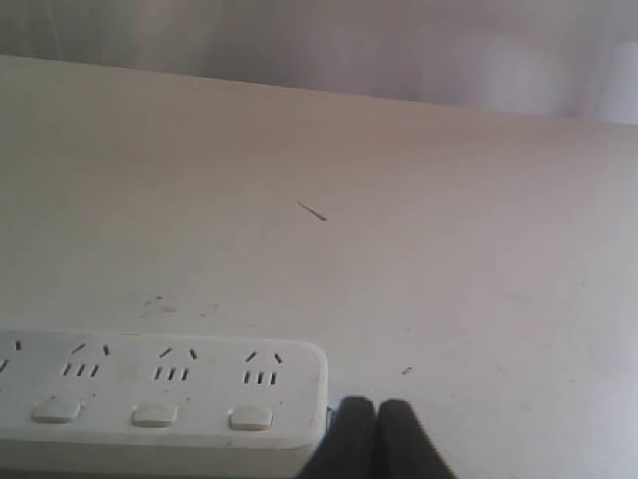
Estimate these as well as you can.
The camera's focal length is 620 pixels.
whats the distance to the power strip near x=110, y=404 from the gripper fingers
192 mm.
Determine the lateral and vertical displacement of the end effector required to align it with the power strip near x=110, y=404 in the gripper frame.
Left by 114 mm; down by 76 mm.
